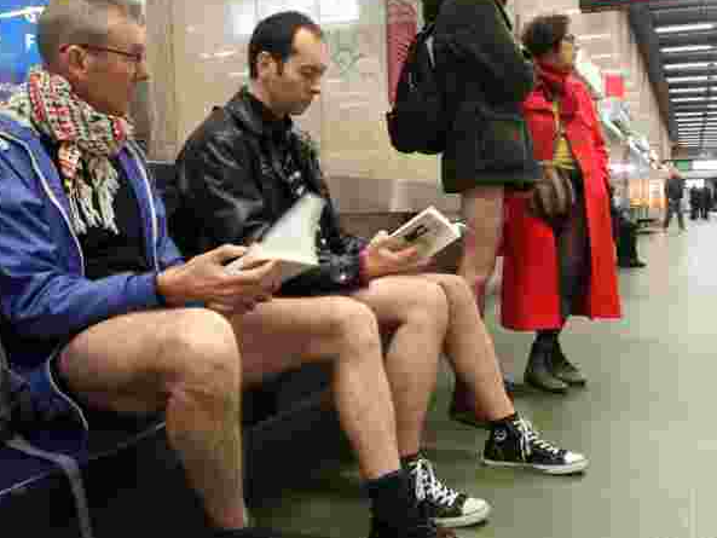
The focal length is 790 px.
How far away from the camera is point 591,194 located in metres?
3.24

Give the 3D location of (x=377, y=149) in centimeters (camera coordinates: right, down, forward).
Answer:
(13, -80, 522)

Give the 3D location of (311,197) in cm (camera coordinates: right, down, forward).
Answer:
(-9, -14, 153)

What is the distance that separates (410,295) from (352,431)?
0.43m

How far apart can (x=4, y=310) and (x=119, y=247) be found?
0.89 feet

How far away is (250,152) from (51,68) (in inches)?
19.8

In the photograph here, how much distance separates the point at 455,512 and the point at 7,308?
1102 millimetres

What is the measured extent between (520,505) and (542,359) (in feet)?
4.31

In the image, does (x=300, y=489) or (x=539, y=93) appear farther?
(x=539, y=93)

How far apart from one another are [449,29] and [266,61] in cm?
93

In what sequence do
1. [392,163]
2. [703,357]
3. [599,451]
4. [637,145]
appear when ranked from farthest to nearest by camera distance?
[637,145] > [392,163] > [703,357] > [599,451]

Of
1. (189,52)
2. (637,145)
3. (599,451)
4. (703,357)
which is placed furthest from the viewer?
(637,145)

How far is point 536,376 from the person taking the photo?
3271 mm

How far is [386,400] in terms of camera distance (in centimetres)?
168

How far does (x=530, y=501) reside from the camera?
6.84 feet

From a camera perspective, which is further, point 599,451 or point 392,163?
point 392,163

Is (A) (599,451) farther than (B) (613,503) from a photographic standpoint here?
Yes

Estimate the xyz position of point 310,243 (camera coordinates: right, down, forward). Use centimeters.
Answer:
(-9, -5, 144)

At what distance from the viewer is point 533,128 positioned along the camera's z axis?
3174 millimetres

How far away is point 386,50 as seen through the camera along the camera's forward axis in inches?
211

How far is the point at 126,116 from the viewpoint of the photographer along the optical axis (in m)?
1.77

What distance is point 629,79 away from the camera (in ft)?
60.0

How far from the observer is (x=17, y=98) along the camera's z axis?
1.59 m
